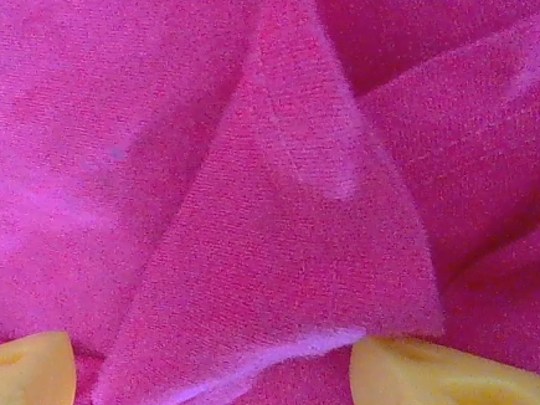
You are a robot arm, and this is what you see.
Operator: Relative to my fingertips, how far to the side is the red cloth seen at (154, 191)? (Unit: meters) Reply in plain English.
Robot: Measured sideways from the fingers, the position of the red cloth seen at (154, 191) is 0.014 m left.
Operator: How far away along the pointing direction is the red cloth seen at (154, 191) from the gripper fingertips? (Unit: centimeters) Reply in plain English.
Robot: The forward distance from the fingertips along the approach axis to the red cloth seen at (154, 191) is 3.9 cm.
